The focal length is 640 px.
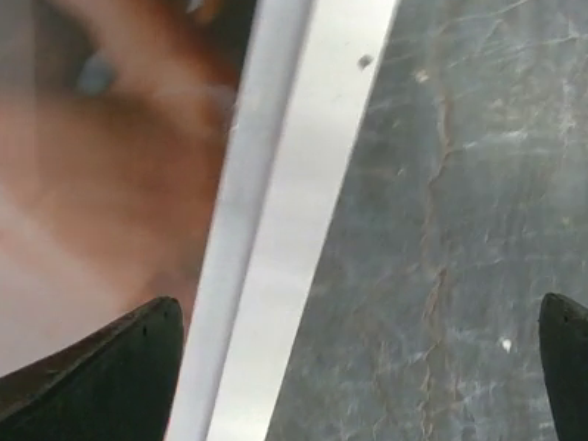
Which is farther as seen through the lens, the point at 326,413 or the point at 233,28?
the point at 326,413

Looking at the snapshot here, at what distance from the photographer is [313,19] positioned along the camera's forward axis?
0.169 meters

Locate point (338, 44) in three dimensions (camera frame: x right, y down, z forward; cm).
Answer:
(1.2, -4.7, 17.3)

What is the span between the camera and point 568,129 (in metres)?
0.190

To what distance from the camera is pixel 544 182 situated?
198 millimetres

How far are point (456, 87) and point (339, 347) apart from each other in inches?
4.05

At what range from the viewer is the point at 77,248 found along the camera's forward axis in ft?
0.714

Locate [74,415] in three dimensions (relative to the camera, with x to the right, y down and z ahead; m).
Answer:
(-0.032, 0.029, 0.098)

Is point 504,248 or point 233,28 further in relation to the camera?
point 504,248

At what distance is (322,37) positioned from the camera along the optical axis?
6.76 inches

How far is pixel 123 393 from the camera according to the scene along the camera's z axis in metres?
0.117

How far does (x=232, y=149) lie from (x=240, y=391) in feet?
0.310

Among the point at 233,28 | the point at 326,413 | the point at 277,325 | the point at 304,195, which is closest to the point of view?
the point at 233,28

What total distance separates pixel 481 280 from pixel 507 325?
23 millimetres

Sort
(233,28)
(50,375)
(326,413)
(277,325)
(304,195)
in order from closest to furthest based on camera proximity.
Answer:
(50,375) < (233,28) < (304,195) < (277,325) < (326,413)

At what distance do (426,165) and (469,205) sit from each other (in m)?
0.020

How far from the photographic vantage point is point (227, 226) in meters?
0.206

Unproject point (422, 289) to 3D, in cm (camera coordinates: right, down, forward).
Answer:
(4.5, 2.4, 22.0)

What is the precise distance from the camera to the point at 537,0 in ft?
0.570

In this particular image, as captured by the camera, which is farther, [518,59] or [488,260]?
[488,260]

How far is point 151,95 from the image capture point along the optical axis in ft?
0.613

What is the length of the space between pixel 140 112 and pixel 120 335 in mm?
88
